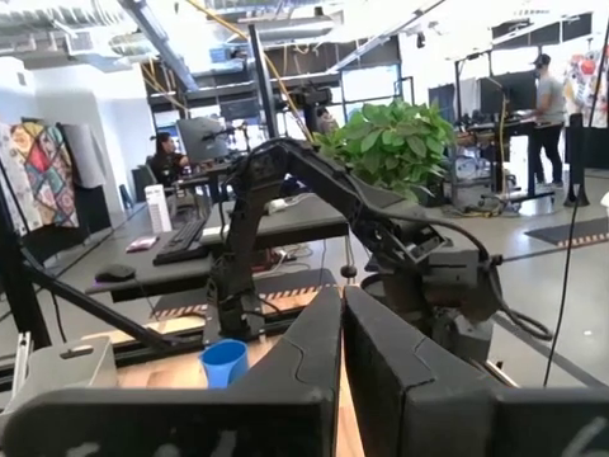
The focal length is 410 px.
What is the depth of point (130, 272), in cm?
111.2
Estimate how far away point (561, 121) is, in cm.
440.8
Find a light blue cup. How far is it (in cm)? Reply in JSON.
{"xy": [225, 361], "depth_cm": 71.1}
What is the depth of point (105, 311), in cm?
77.4
